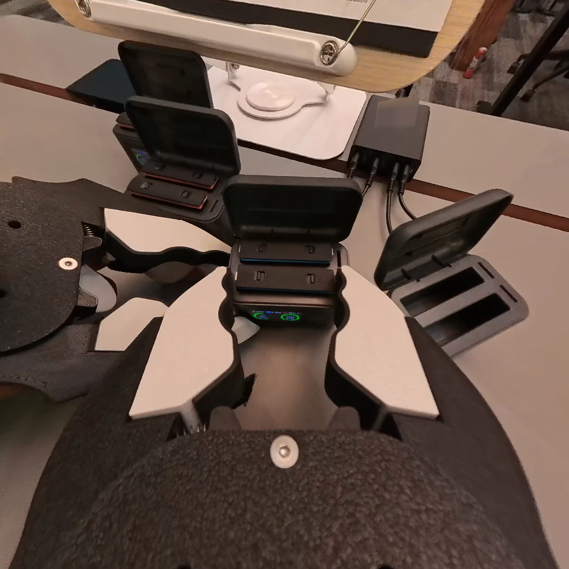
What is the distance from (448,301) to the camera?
13.9 cm

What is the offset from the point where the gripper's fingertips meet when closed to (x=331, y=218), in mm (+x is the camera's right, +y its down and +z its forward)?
(29, -32, 2)

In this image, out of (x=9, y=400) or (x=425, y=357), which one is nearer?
(x=425, y=357)

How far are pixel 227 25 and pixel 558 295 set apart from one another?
1.052 feet

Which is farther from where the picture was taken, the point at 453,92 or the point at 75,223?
the point at 453,92

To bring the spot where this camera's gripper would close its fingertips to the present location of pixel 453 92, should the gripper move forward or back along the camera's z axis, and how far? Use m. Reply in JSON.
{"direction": "forward", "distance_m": 1.521}

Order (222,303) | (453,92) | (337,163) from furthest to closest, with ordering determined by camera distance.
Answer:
(453,92), (337,163), (222,303)

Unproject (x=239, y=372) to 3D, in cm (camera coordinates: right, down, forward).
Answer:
(-1.4, 2.7, 7.5)

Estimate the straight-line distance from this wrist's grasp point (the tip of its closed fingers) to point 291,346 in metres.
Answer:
0.063

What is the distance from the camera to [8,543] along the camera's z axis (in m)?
0.127

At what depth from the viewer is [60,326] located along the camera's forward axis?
0.307ft

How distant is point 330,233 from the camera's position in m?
0.156

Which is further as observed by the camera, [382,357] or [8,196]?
[8,196]

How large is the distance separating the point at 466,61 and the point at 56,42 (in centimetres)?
250.6

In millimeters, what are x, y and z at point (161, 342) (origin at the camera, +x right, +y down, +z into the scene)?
(-41, 19, 80)

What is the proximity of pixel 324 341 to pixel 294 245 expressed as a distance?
7.7cm

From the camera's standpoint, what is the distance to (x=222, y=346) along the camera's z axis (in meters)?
0.079

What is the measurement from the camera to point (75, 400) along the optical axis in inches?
6.21

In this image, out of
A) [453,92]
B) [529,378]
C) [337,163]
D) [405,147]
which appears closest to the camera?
[529,378]

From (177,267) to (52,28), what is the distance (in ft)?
1.889

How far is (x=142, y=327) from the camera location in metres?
0.114

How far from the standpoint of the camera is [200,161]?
0.187 meters

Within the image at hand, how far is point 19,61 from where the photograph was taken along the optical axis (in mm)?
354

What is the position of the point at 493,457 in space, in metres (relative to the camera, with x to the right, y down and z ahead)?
(0.046, 0.038, 0.052)

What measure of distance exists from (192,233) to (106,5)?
181 millimetres

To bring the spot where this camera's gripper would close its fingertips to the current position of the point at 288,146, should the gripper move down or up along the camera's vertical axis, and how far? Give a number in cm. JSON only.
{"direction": "up", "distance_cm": 14.8}

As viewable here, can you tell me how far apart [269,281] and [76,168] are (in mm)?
275
